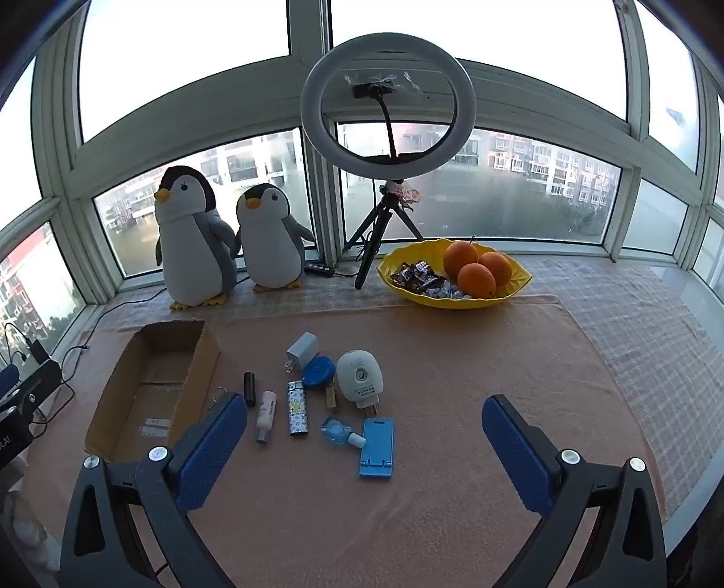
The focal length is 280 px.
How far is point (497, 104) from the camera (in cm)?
38.0
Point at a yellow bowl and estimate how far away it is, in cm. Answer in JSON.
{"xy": [431, 252], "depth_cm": 57.5}
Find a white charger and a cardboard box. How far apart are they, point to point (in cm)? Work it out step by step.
White charger: at (305, 348), depth ≈ 38.8 cm
Cardboard box: at (154, 392), depth ≈ 35.5 cm
Difference across the image ≈ 27.5 cm
Depth difference = 38.8 - 35.5 = 3.3 cm
Straight-line distance = √(difference across the image² + depth difference²) = √(27.5² + 3.3²) = 27.7 cm
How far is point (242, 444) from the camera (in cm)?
30.6
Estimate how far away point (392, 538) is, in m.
0.22
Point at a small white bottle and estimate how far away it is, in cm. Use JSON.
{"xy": [265, 419], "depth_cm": 31.8}
